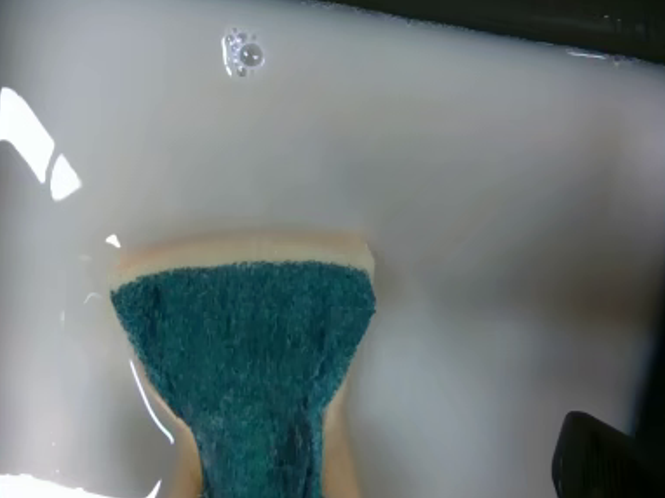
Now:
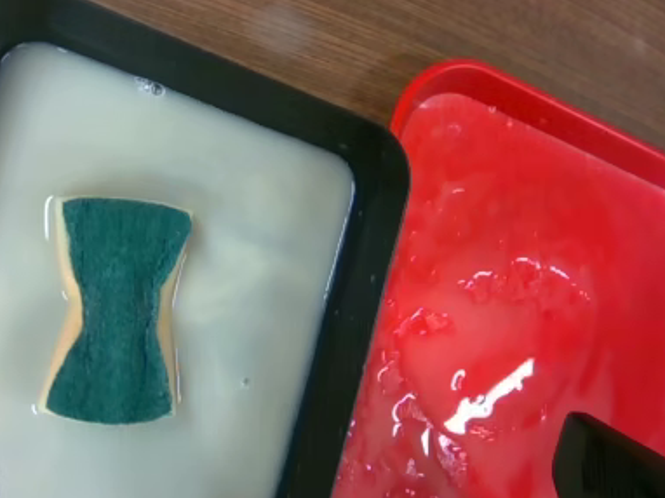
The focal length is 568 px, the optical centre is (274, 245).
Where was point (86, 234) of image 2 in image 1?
[165, 348]
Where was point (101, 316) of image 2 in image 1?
[224, 492]
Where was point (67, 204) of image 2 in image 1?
[119, 298]
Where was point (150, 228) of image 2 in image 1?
[291, 318]
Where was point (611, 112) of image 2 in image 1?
out of view
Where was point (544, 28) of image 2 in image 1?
out of view
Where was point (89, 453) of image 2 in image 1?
out of view
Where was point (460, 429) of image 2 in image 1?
out of view
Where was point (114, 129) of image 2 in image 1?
[196, 104]
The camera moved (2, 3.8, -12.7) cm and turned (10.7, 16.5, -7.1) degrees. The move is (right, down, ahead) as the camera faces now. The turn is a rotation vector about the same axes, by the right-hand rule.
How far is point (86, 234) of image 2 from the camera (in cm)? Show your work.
Match in image 1: (165, 348)
Lens distortion: small
With the camera's turn undone = (165, 348) rotated by (-10.7, -16.5, 7.1) degrees = (-54, 454)
Parallax in y = 454 - 234 = 220 px
Pixels from centre = 454 - 245 = 209 px
Depth = (focal length × move down - pixels from centre × move ahead) / parallax = (568 × 3.8 - 209 × (-12.7)) / 220 = (2158.4 - (-2654.3)) / 220 = 4812.7 / 220 = 21.9 cm
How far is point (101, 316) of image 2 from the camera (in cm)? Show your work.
Match in image 1: (224, 492)
Lens distortion: small
With the camera's turn undone = (224, 492) rotated by (-10.7, -16.5, 7.1) degrees = (-12, 639)
Parallax in y = 639 - 316 = 323 px
Pixels from centre = 639 - 245 = 394 px
Depth = (focal length × move down - pixels from centre × move ahead) / parallax = (568 × 3.8 - 394 × (-12.7)) / 323 = (2158.4 - (-5003.8)) / 323 = 7162.2 / 323 = 22.2 cm
